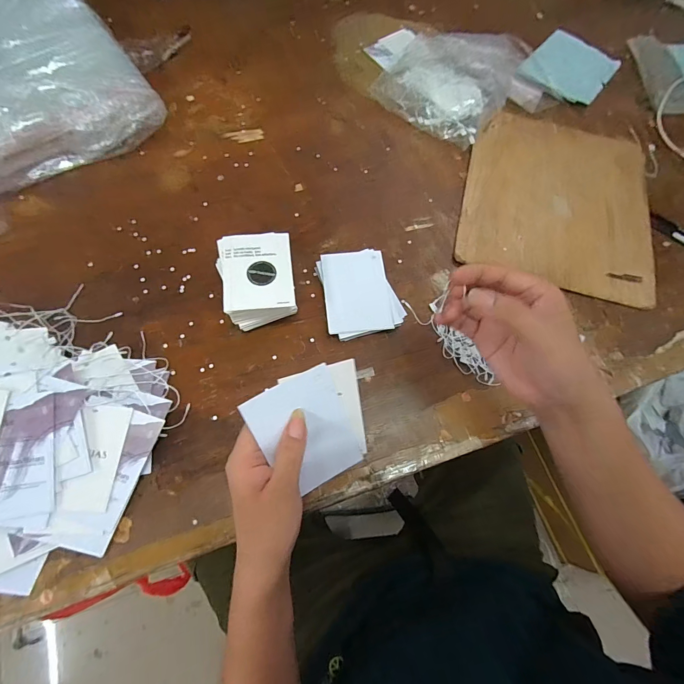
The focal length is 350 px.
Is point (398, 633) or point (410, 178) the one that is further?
point (410, 178)

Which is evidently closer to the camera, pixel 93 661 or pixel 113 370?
pixel 113 370

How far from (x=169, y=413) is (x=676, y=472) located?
87.3 centimetres

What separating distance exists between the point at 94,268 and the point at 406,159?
16.39 inches

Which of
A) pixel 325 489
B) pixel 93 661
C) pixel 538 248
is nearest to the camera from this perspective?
pixel 325 489

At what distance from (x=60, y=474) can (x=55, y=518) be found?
0.115 feet

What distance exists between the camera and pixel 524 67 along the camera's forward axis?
1.816ft

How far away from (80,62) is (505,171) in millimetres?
578

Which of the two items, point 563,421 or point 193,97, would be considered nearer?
point 563,421

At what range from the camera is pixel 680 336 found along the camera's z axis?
41.2cm

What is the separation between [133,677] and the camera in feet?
2.699

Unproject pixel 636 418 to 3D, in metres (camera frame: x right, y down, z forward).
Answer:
(0.579, 0.151, 0.691)

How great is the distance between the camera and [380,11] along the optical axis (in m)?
0.595

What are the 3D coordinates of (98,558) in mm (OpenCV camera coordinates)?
(-208, 185, 300)

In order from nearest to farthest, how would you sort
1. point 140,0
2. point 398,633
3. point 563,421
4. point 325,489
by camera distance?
point 563,421
point 325,489
point 398,633
point 140,0

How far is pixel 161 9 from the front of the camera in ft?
1.833

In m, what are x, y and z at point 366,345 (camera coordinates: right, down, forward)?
(0.027, 0.003, 0.386)

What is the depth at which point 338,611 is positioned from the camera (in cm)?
41.6

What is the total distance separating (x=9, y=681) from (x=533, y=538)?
1160 mm

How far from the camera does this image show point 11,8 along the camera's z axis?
1.477ft

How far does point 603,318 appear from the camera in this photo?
41.7 cm

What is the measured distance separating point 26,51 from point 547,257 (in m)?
0.711

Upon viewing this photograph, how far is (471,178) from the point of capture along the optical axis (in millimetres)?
475
